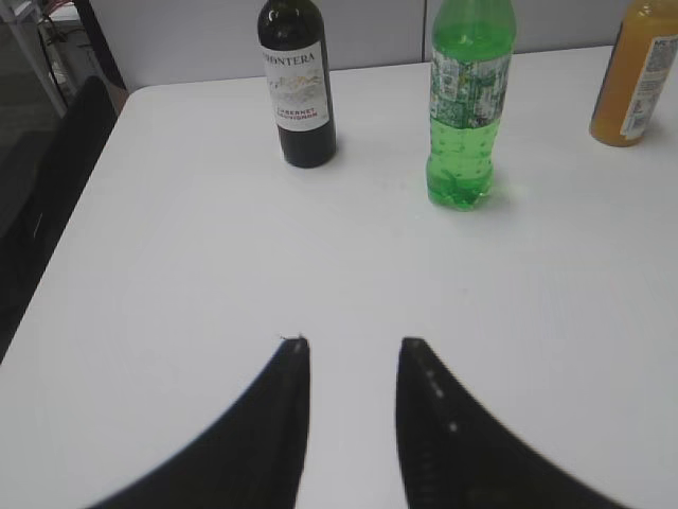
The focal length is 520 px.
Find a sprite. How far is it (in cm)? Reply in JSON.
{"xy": [466, 101], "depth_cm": 40.1}
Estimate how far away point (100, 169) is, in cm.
57.0
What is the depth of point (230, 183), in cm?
54.2
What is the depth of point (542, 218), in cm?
48.3
